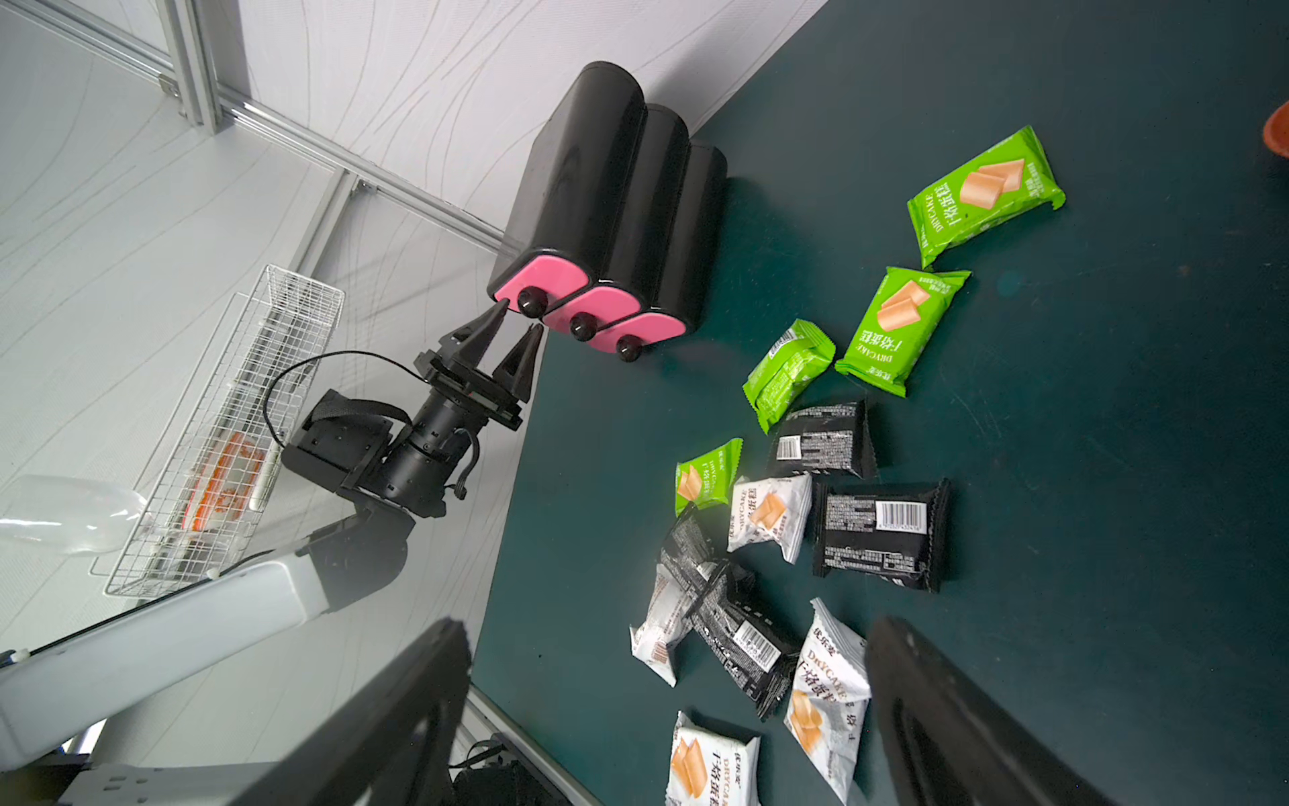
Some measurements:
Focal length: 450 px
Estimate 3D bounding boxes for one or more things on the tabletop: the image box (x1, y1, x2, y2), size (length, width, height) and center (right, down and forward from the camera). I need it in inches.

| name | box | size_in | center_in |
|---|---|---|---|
| white snack packet | [728, 475, 812, 564] | [2.5, 2.1, 0.9] | [3.4, 2.9, 12.8] |

